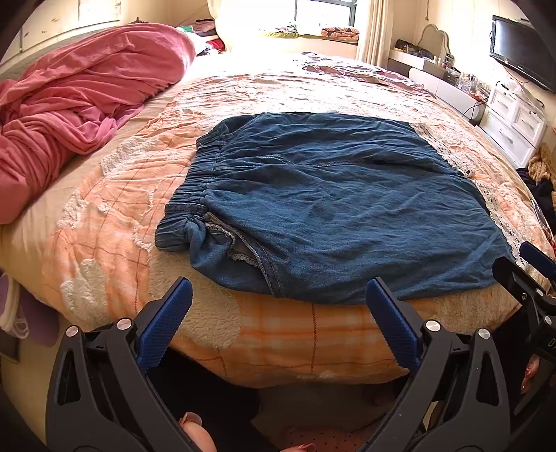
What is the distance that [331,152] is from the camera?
27.3cm

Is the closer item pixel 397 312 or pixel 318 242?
pixel 397 312

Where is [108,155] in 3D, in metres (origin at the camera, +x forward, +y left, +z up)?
(0.280, 0.300, 0.117)

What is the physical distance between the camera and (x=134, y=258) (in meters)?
0.17

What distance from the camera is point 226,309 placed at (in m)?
0.15

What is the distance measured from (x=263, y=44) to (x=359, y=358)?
3.07 metres

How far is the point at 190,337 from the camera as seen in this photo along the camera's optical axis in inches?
5.66

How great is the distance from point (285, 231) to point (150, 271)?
12.5cm

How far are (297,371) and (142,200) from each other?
0.25m

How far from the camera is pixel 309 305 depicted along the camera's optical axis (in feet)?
0.52

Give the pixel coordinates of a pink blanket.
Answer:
[69, 101]

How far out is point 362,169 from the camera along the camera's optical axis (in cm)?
25.5

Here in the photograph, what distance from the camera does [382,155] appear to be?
0.27m

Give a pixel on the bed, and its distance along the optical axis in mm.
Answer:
[114,222], 197 mm

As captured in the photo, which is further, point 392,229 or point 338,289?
point 392,229

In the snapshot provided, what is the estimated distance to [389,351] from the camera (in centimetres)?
14.6

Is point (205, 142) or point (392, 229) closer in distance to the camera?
point (392, 229)

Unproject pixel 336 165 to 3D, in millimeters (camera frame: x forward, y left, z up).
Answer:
(259, -75, 71)

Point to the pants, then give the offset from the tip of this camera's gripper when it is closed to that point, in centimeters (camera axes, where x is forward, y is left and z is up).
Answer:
(330, 209), offset (7.3, -5.1, 4.7)
